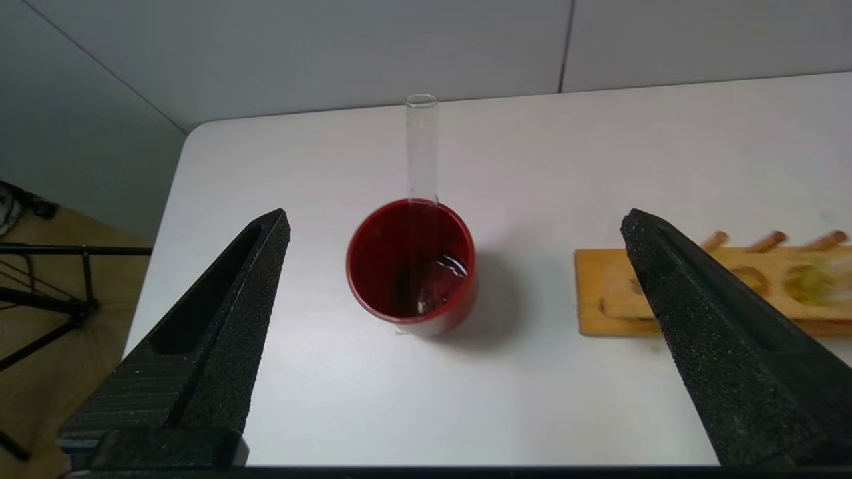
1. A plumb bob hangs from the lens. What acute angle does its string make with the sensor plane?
66°
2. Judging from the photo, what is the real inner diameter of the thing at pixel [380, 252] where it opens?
3.0 inches
